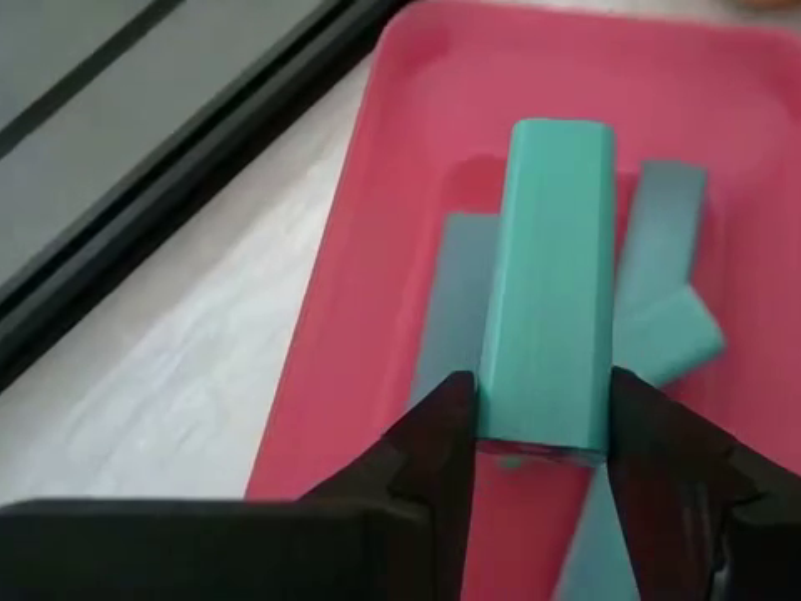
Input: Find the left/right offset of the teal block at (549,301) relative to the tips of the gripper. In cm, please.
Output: Right: 0.4 cm
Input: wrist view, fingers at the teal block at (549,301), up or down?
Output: Up
